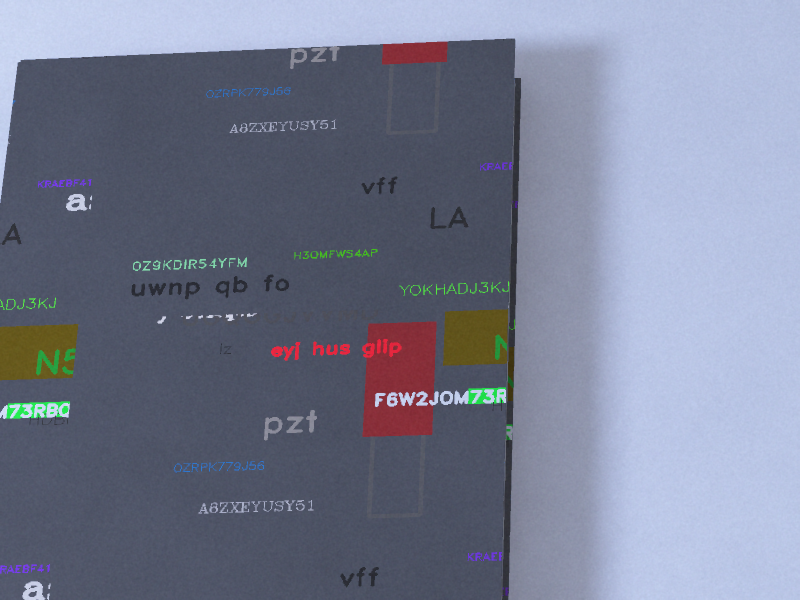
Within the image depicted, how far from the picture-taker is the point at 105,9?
102.5cm

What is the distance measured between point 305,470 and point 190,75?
0.13 metres

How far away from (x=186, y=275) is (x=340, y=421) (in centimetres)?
6.4

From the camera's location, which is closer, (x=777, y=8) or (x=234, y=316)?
(x=234, y=316)

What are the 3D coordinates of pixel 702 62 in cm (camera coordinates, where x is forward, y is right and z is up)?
(98.9, 8.3, 6.5)

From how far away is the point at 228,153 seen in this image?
0.97 metres

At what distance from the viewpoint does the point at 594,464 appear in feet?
3.02

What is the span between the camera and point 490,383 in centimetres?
91.5

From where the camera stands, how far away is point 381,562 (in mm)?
889

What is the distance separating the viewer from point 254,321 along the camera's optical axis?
93.4 cm

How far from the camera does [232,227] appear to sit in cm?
95.3

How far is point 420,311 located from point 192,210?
7.2 cm

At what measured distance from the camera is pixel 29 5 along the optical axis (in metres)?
1.03

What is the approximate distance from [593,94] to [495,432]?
12.4cm

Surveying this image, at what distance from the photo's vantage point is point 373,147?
96.2 centimetres

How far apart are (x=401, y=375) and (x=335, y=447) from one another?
0.087 ft

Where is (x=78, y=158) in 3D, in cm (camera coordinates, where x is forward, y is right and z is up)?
(97.2, -8.7, 3.8)

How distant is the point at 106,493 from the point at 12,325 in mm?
60

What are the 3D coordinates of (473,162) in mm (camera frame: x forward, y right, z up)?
(955, 20, 37)
